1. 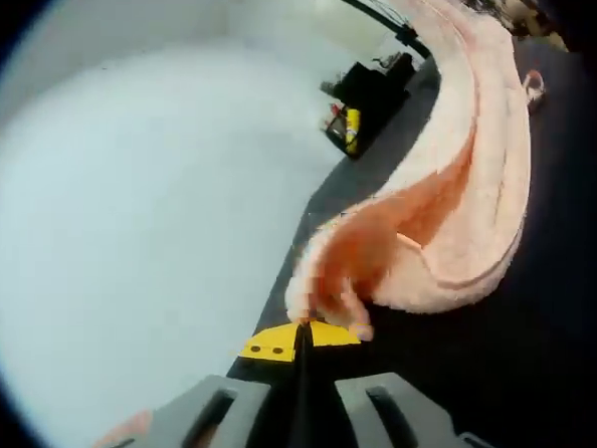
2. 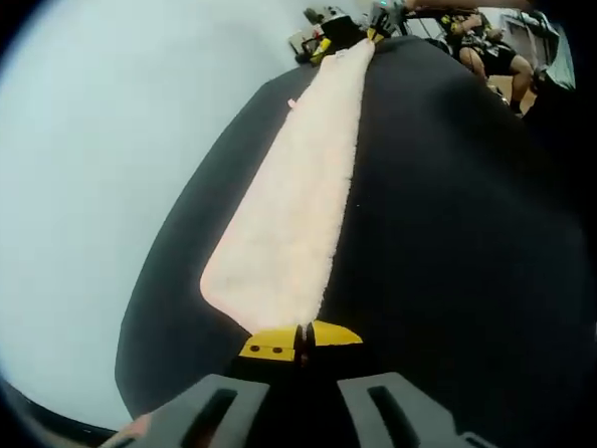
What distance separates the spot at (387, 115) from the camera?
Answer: 23.8 centimetres from the camera.
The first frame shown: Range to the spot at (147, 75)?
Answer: Close to 71.3 centimetres.
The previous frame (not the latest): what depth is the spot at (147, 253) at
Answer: 39.6 centimetres or so.
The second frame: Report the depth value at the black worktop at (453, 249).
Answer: Roughly 12.0 centimetres.
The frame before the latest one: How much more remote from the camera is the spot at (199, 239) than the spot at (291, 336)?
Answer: I'd say 39.1 centimetres.
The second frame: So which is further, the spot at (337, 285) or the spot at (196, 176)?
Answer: The spot at (196, 176) is further away.
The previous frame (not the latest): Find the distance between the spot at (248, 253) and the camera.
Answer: Maybe 53.3 centimetres.
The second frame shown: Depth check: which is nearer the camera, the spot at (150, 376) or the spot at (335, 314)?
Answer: the spot at (335, 314)
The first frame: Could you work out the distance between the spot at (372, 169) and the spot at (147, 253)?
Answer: Best guess: 50.6 centimetres.
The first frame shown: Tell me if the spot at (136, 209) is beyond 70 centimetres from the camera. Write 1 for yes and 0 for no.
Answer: 0
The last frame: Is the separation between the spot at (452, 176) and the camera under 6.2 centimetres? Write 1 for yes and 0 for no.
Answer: 0
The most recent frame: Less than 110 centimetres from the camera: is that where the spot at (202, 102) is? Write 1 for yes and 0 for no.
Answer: 1
